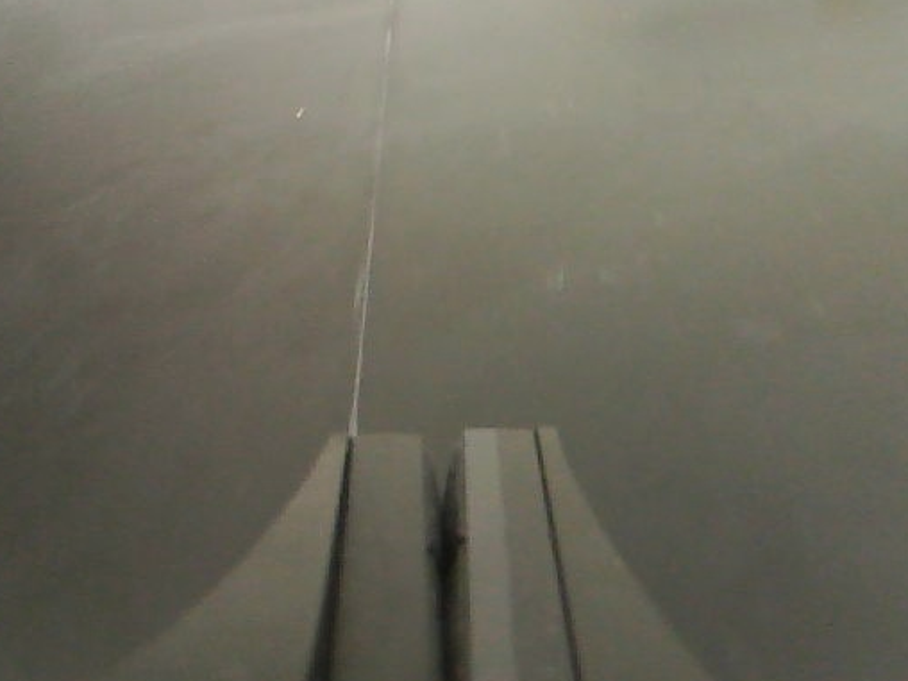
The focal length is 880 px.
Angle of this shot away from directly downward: 49 deg
